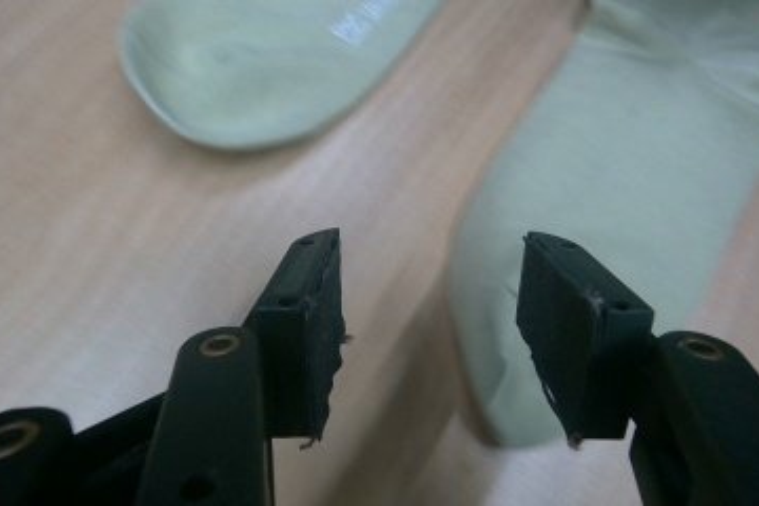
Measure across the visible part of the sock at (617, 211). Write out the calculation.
Real size ≈ 7.4 cm
Endpoints: (512, 139), (708, 275)
Apparent size = √((708 - 512)² + (275 - 139)²) = 239 px
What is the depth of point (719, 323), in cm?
13.5
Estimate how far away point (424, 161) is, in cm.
14.7
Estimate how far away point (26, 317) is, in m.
0.121
